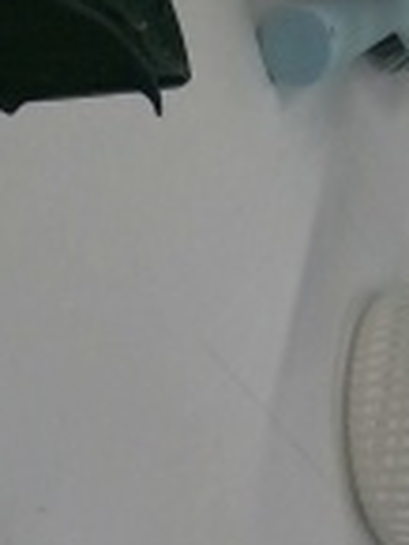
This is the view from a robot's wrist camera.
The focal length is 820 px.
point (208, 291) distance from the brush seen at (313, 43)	11.1 centimeters
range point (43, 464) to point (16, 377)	2.2 centimeters
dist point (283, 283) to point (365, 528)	10.9 centimeters
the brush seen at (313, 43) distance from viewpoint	31.3 centimeters
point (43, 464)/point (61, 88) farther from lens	point (43, 464)
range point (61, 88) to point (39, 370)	11.4 centimeters
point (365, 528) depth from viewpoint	32.9 centimeters
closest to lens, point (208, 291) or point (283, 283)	point (208, 291)
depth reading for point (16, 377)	18.8 centimeters
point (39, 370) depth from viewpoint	19.5 centimeters
